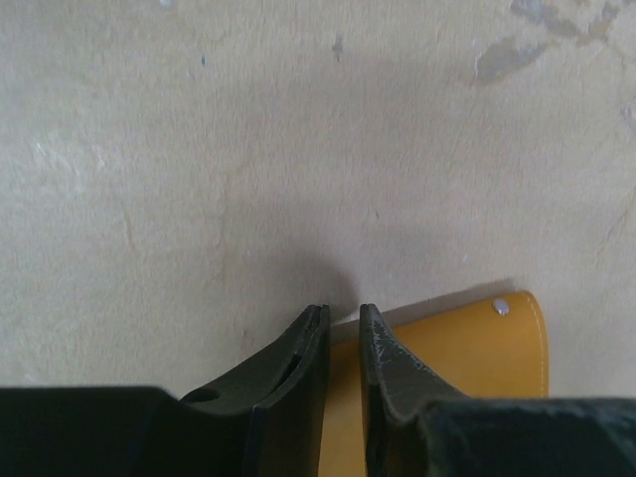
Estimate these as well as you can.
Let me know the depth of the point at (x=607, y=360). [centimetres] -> 19.3cm
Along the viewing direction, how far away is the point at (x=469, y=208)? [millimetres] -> 159mm
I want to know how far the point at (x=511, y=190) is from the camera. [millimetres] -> 162mm
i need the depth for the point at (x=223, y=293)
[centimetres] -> 14.5cm
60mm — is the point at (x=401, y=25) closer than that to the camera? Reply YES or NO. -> NO
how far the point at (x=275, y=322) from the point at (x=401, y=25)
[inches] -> 4.3in
